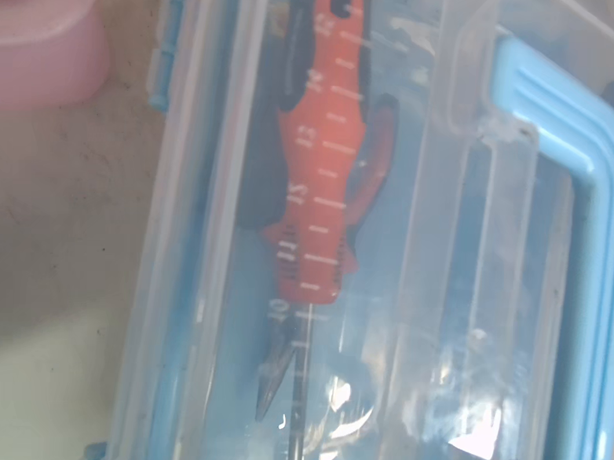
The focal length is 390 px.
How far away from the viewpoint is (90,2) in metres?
0.118

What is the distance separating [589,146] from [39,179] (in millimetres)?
200

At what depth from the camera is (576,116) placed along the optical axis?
0.344 feet

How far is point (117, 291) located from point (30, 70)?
86mm

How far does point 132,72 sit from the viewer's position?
18.5 cm

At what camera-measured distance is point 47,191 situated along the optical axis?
17.0cm

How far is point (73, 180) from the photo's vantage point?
17.3cm

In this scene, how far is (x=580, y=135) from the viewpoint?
4.13 inches

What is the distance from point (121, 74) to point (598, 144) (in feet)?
0.606

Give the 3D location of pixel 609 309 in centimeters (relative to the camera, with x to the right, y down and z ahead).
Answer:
(7.9, 2.0, 9.9)

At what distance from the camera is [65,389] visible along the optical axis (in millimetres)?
165

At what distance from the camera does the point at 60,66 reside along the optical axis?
139 mm

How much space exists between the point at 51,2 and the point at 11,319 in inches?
4.72

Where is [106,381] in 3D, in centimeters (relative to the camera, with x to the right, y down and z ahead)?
(-9.0, 6.4, 17.0)

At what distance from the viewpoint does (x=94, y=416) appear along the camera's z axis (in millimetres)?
167

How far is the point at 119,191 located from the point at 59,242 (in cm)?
3.2

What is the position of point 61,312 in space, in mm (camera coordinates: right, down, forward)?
(-107, 34, 167)
